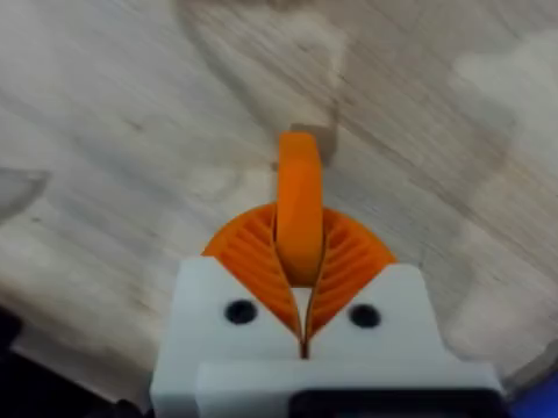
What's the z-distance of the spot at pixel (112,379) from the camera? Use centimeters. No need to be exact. 36cm from the camera.
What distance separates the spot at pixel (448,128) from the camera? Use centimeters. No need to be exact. 25cm or so.
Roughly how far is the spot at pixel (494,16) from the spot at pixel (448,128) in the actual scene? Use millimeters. It comes to 62mm.
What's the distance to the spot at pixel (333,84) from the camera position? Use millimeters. 242mm from the camera.
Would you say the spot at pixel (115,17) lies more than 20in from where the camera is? no
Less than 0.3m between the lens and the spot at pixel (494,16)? yes
